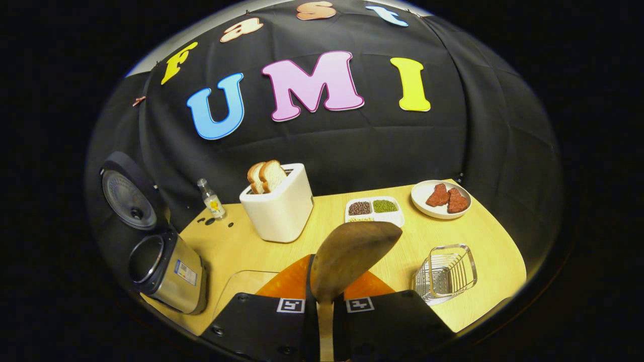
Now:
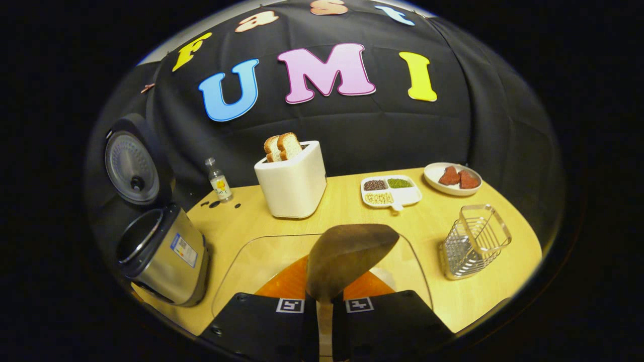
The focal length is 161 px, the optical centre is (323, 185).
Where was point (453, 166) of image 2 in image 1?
[443, 183]
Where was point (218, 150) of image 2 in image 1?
[210, 168]
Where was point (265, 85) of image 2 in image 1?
[252, 100]
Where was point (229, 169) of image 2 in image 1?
[222, 186]
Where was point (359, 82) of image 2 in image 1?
[347, 95]
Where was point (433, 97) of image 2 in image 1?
[427, 107]
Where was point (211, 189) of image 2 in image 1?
[205, 207]
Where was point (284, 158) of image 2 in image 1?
[266, 189]
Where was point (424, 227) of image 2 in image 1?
[402, 255]
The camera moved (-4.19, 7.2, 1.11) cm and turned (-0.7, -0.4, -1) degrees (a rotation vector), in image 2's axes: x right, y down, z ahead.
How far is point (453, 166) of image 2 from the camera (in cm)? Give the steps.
Match in image 1: (443, 183)
Lens distortion: too large to triangulate
Depth by eye ≈ 44.9 cm
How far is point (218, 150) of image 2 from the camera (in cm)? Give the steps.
Match in image 1: (210, 168)
Lens distortion: too large to triangulate
Depth by eye ≈ 62.8 cm
